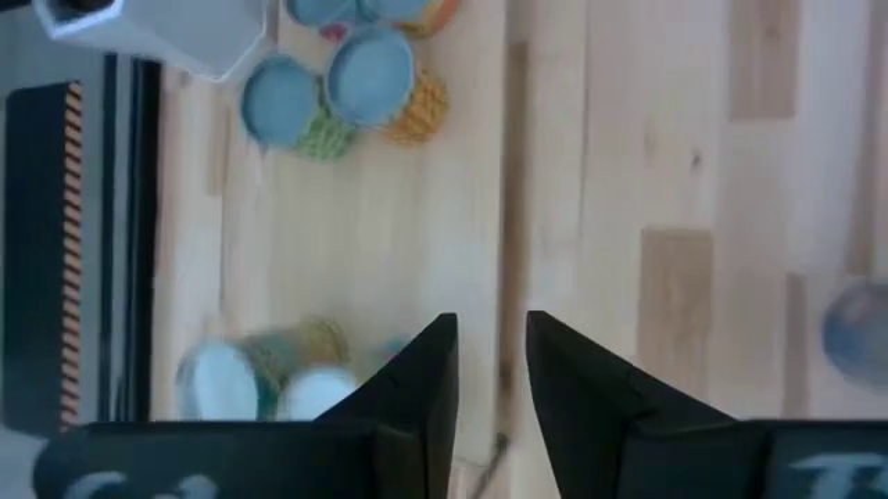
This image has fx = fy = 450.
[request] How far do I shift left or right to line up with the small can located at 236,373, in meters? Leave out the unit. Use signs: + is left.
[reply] +0.139
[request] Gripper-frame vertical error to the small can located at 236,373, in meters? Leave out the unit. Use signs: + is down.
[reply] +0.106
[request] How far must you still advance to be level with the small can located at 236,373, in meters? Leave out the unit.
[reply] 0.133
